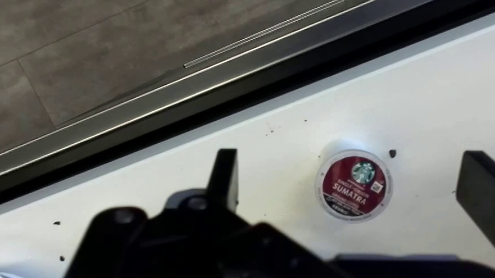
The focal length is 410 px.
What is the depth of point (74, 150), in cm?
36.3
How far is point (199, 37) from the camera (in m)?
1.169
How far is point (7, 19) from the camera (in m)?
1.176
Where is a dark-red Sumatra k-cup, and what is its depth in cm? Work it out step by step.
Pixel: (354, 186)
Opposite edges: (318, 171), (389, 199)
Size in pixels = √((389 - 318)² + (199 - 171)²) = 76 px
True size ≈ 4.8 cm
Depth = focal length · true size / size in pixels = 410 · 4.8 / 76 = 25.9 cm
